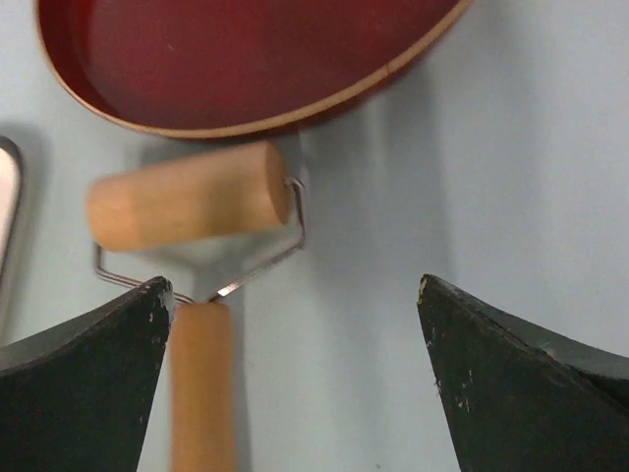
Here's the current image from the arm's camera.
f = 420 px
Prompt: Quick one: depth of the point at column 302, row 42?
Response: 23.8 centimeters

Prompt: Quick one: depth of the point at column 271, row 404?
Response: 18.8 centimeters

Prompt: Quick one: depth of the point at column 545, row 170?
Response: 19.3 centimeters

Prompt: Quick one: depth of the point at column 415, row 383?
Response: 17.9 centimeters

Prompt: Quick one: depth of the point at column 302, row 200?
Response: 19.5 centimeters

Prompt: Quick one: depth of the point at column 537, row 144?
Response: 19.7 centimeters

